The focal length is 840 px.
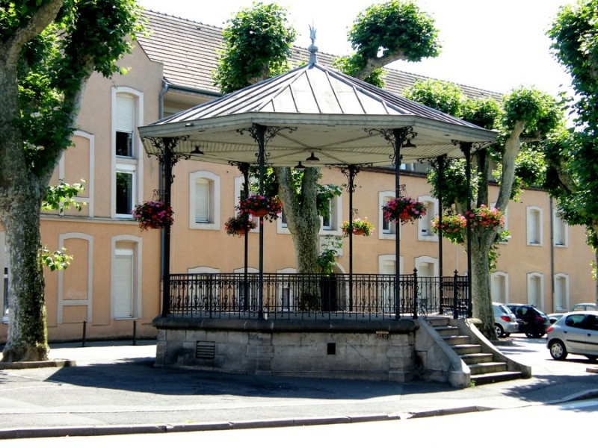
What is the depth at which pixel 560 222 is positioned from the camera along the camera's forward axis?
4575 centimetres

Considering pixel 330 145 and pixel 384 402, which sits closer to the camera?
pixel 384 402

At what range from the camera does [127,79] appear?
96.0 feet

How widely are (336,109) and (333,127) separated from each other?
0.36 meters

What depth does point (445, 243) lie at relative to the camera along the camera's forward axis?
3859cm

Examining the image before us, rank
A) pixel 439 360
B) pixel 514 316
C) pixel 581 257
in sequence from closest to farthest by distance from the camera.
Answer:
pixel 439 360 < pixel 514 316 < pixel 581 257

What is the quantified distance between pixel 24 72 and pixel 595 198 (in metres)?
13.1

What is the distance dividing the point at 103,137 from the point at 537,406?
19.0 m

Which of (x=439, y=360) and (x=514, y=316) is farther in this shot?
(x=514, y=316)

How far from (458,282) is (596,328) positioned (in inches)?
246

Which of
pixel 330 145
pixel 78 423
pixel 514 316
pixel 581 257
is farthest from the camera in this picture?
pixel 581 257

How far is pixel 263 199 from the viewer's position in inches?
640

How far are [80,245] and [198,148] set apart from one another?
979 cm

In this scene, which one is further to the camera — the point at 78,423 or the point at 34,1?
the point at 34,1

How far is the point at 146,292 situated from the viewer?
29.2 meters

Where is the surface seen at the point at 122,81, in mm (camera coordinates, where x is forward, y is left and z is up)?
(29109, 6111, 4943)

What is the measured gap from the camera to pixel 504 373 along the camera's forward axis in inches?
663

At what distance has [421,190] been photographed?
126 ft

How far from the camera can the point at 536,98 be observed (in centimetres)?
2578

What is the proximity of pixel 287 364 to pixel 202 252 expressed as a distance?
49.8 feet

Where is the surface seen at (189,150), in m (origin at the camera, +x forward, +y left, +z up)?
(20.03, 2.62, 1.76)

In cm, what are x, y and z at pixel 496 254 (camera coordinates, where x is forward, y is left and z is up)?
(3325, -784, -123)

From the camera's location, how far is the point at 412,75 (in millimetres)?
43312
